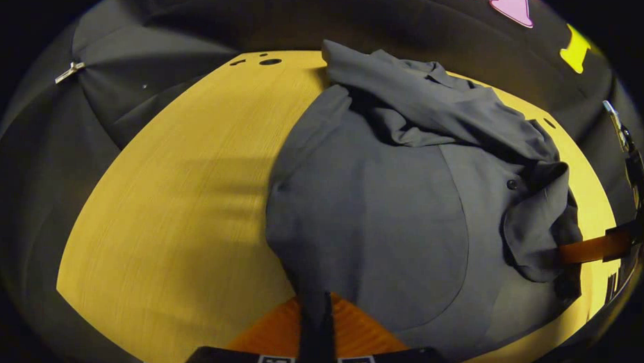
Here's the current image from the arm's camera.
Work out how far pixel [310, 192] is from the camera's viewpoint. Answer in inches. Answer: 7.8
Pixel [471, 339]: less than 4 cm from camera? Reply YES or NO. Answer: NO
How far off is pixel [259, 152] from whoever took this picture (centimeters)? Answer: 23.7
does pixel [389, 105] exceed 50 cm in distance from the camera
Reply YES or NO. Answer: NO
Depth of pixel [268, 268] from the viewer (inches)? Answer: 5.9
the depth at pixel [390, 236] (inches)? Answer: 6.6
